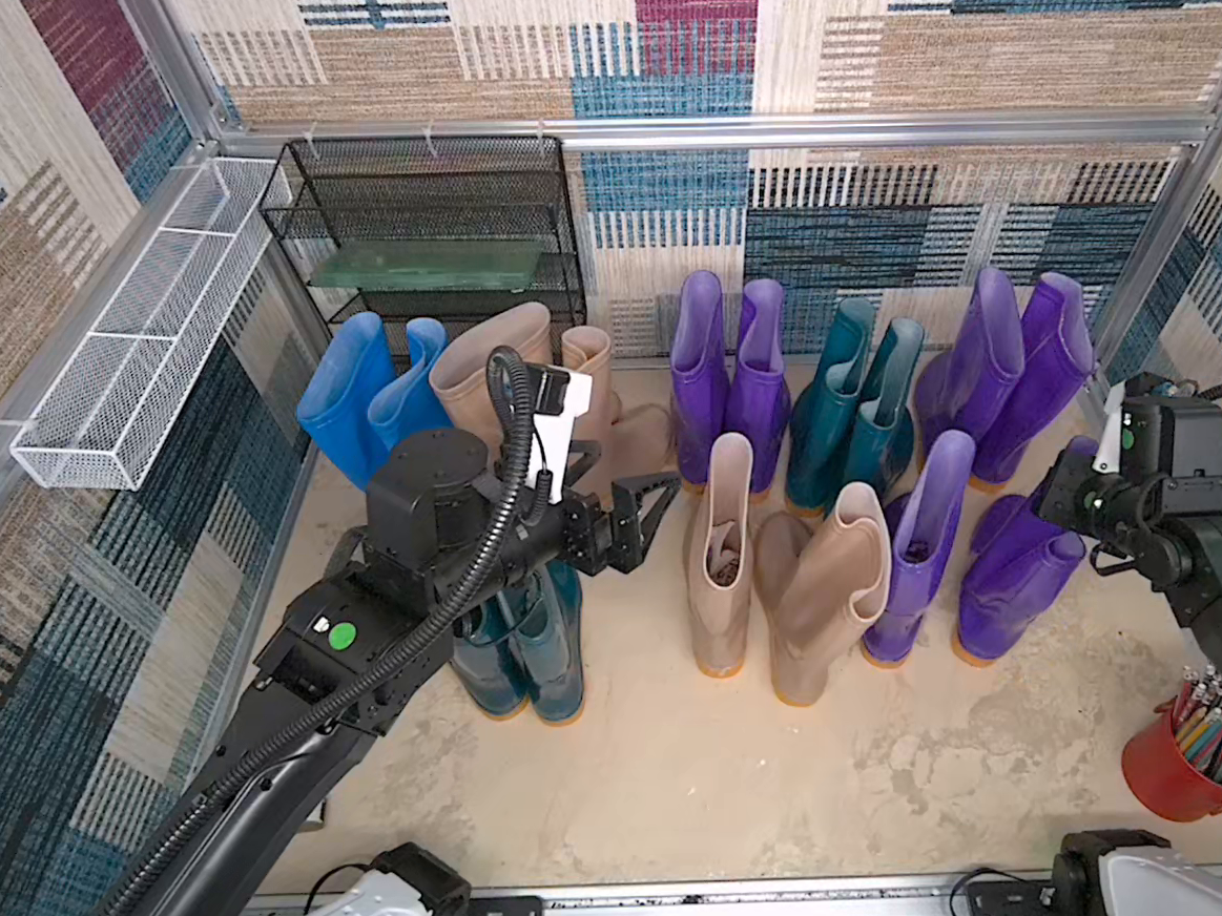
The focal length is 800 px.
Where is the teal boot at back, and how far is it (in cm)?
(821, 414), 86.5 cm
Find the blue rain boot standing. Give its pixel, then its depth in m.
(349, 377), 0.842 m
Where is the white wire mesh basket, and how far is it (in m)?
(104, 418), 0.720 m
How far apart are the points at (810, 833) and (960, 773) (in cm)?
17.4
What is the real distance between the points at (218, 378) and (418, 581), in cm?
67.6
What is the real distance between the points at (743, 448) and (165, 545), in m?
0.634
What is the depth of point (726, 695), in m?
0.906
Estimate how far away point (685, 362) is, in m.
0.870
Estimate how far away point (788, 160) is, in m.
1.015
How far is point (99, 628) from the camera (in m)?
0.771
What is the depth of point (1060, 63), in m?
0.919
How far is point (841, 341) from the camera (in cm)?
91.8
